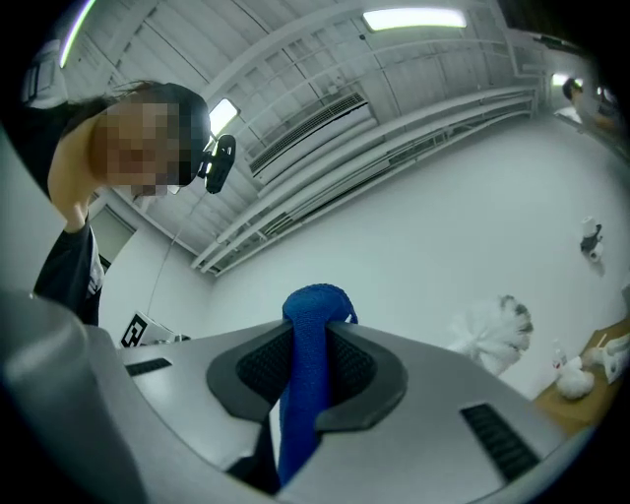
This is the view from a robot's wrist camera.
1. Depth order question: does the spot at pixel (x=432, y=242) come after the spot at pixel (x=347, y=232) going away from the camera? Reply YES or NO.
NO
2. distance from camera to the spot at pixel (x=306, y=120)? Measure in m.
about 1.10 m
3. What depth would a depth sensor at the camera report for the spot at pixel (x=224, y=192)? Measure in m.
about 1.69 m
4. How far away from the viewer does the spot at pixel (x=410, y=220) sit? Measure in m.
about 1.00 m
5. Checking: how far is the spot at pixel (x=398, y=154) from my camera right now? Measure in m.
about 1.24 m
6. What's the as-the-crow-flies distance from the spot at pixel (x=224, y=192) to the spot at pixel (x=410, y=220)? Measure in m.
about 2.06 m
